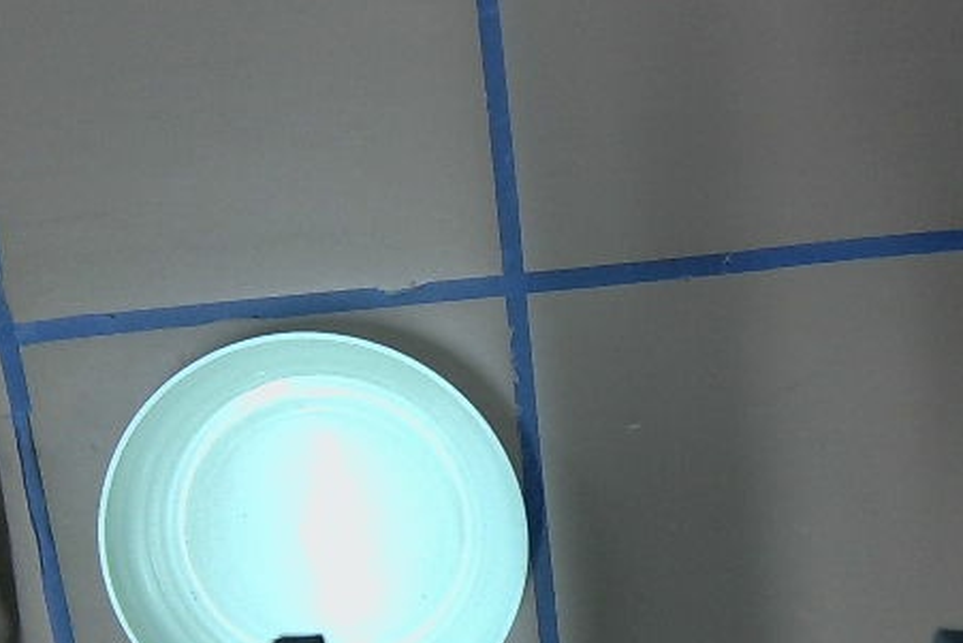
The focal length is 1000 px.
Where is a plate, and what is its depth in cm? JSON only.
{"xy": [304, 485], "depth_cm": 47.3}
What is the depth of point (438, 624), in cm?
48.5
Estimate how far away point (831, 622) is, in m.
0.50
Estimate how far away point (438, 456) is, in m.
0.47
